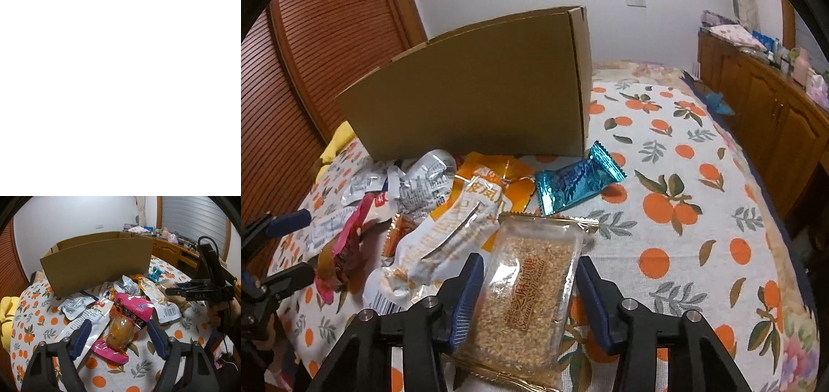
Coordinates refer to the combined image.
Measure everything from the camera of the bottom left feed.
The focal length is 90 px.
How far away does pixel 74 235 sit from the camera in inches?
57.08

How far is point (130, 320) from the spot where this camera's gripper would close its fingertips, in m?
0.016

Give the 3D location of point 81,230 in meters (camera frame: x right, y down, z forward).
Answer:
(-0.798, -1.359, 1.454)

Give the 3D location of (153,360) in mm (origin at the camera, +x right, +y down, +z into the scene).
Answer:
(55, 104, 116)

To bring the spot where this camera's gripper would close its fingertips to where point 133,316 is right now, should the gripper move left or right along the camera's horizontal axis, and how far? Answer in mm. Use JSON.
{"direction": "right", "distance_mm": 21}

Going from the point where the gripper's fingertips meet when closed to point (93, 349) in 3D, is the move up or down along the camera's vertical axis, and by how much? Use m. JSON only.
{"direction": "down", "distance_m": 0.047}

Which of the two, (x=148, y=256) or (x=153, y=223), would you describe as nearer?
(x=148, y=256)

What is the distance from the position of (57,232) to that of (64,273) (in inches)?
75.74

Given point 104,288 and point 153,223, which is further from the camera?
point 153,223

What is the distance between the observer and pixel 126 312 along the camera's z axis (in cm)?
14.6

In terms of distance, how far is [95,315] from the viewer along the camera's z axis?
0.538ft

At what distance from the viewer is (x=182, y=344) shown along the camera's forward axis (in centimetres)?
6.2

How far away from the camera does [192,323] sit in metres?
0.159

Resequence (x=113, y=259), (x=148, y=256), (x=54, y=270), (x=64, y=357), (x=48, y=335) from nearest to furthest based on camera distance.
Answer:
(x=64, y=357)
(x=48, y=335)
(x=54, y=270)
(x=113, y=259)
(x=148, y=256)

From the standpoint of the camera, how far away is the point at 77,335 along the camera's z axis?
76 millimetres

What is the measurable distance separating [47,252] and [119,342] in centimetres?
26.4

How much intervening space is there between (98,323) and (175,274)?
1.070 ft

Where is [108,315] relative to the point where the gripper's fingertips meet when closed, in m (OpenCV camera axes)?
(-0.020, 0.001, 0.039)

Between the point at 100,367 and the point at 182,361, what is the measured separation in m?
0.139

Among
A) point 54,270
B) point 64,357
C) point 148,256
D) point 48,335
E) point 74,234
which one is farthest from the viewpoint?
point 74,234

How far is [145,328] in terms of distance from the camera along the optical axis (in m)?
0.160

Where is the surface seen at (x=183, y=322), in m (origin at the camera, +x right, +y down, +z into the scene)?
(0.141, 0.059, 0.163)

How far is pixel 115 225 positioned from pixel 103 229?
31.8cm

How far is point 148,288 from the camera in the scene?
213 mm

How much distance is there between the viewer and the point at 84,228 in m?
1.448

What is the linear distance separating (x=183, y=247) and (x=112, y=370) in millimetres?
1545

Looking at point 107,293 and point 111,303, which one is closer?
point 111,303
